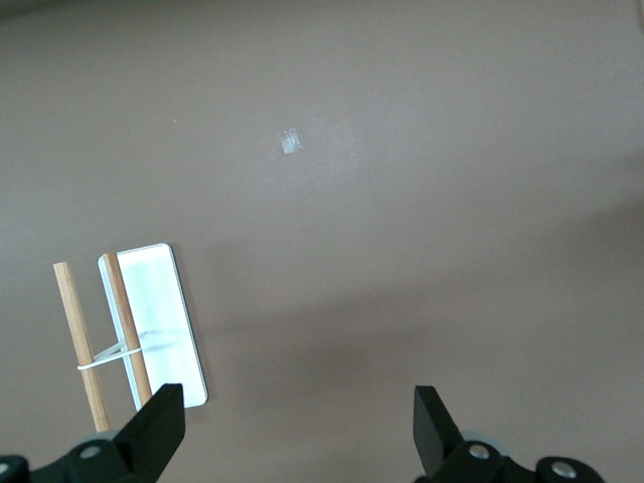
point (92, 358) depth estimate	17 inches
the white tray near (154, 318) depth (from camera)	22 inches
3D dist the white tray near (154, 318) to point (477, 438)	19 inches
